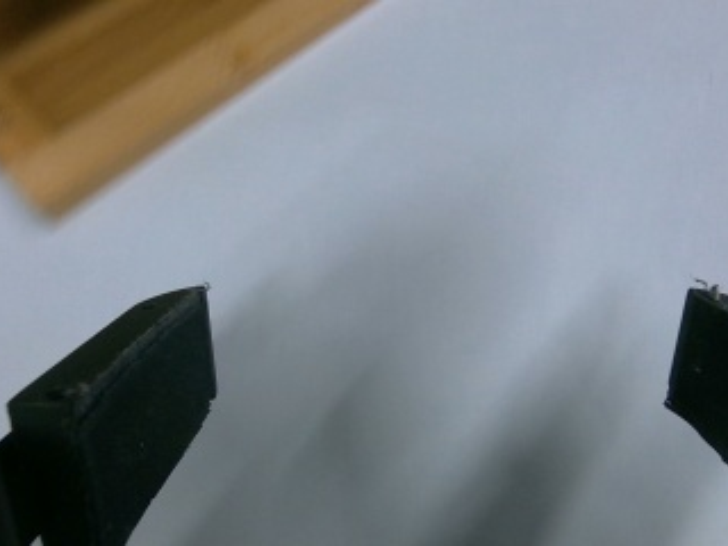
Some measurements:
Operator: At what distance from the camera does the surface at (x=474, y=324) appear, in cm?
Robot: 14.1
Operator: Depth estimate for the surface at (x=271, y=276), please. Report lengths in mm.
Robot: 152
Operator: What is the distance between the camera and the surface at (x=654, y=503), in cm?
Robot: 11.9
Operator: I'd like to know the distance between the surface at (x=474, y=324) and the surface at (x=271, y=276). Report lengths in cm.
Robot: 6.2
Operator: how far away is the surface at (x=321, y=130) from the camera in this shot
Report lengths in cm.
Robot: 17.3
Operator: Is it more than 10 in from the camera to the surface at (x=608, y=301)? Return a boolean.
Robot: false
